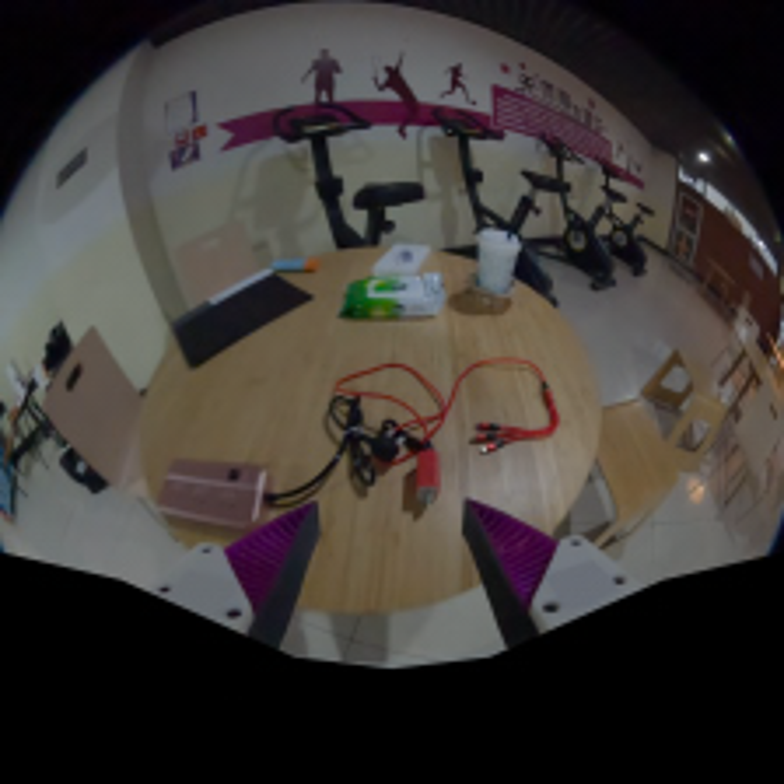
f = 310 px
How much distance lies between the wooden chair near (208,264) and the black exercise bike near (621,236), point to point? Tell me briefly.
Around 4545 millimetres.

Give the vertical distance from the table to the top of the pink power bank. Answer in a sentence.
Its top is 33 millimetres up.

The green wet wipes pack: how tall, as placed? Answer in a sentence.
Its top is 46 millimetres up.

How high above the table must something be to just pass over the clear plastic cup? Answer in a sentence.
It reaches 152 millimetres.

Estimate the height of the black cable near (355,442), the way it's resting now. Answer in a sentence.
I'd say 26 millimetres.

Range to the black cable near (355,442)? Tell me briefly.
Roughly 382 millimetres.

